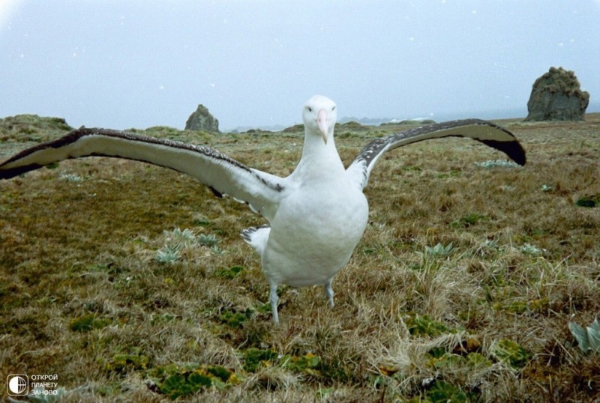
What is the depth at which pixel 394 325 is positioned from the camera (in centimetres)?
349

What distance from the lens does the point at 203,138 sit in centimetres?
2588

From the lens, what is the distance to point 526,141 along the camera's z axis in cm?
1977

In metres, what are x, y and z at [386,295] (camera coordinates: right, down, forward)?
(0.74, 0.80, 4.18)

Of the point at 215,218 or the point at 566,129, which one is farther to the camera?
the point at 566,129

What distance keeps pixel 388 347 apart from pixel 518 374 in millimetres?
817

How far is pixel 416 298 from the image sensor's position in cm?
411

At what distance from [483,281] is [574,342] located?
1675mm

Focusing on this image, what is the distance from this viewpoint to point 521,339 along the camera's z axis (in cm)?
322

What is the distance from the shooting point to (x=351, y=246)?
153 inches

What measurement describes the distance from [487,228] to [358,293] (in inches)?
131

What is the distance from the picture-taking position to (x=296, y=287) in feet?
16.9

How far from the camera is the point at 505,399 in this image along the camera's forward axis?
2.50m

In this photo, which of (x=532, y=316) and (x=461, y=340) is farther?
(x=532, y=316)

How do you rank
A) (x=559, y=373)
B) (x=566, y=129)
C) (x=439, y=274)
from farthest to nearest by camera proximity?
(x=566, y=129) → (x=439, y=274) → (x=559, y=373)

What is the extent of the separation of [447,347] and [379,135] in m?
23.5

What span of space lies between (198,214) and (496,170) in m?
6.75

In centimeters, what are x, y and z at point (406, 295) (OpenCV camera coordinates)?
(91, 80, 415)

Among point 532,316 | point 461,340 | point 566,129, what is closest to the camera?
point 461,340

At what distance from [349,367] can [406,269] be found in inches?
73.7

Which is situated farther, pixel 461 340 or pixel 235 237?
pixel 235 237

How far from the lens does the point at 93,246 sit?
6.18m

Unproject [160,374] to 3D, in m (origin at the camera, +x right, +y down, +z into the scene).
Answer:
(-0.87, 1.08, 3.05)
